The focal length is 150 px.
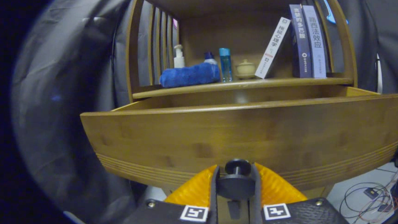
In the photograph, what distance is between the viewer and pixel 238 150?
0.143 meters

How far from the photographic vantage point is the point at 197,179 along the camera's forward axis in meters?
0.117

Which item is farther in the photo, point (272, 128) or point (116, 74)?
point (116, 74)

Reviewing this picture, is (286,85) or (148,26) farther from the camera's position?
(148,26)

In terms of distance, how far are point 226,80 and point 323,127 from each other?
0.464m

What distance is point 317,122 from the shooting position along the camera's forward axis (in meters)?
0.113

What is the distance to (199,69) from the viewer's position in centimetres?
40.8

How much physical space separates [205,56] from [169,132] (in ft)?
1.655

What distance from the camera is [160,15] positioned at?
0.436m

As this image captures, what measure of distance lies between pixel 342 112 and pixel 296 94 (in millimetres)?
244

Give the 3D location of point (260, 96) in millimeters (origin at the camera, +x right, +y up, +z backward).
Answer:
(148, 45, -347)

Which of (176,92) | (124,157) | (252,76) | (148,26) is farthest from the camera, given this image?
(148,26)

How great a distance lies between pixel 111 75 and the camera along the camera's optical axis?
67.5 centimetres

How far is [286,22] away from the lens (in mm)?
335

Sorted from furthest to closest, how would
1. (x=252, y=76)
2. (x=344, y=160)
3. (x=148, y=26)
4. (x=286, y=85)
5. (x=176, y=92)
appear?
(x=148, y=26)
(x=252, y=76)
(x=176, y=92)
(x=286, y=85)
(x=344, y=160)

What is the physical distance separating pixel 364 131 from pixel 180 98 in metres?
0.399

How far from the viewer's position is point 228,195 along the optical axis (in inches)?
4.45

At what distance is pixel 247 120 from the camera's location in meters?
0.133

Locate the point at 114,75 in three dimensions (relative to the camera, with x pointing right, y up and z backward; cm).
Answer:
(-45.6, 20.5, -68.6)

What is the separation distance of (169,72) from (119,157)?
289 mm

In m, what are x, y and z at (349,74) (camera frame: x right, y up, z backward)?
(0.325, 0.098, -0.201)

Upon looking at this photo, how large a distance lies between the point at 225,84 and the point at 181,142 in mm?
181

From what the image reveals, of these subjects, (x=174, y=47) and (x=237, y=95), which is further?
(x=174, y=47)
